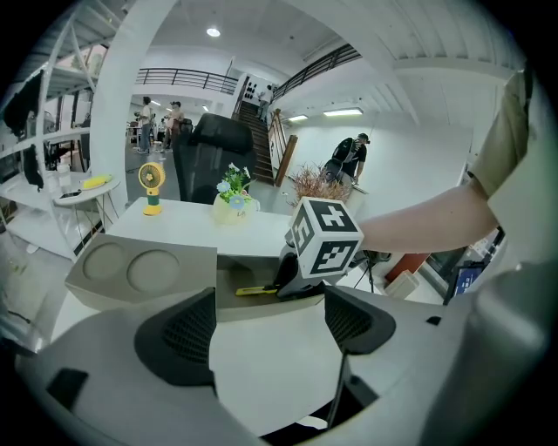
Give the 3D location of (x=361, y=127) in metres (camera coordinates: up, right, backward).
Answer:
(2.275, 1.992, -2.410)

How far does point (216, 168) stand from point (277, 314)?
76.4 cm

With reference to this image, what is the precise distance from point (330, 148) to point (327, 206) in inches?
158.25

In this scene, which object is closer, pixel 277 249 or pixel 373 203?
pixel 277 249

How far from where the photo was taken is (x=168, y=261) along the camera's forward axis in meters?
0.17

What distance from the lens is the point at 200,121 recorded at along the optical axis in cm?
49.7

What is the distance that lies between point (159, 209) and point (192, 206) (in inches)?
4.73

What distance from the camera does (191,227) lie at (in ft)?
1.12

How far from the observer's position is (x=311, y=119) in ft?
12.91

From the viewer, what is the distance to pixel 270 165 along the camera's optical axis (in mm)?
3425

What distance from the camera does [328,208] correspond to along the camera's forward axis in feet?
0.51

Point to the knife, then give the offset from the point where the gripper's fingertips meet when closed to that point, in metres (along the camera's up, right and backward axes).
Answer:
(255, 289), offset (-0.073, -0.050, -0.123)

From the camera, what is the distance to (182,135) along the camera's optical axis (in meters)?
0.52

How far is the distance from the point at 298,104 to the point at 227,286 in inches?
190.55

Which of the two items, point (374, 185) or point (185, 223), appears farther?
point (374, 185)

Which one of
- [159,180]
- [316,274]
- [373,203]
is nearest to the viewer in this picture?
[316,274]

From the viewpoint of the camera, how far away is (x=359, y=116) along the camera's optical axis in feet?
7.88

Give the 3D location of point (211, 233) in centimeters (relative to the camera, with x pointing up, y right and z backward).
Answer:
(-2.8, -18.8, -35.4)

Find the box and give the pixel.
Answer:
(144,270)
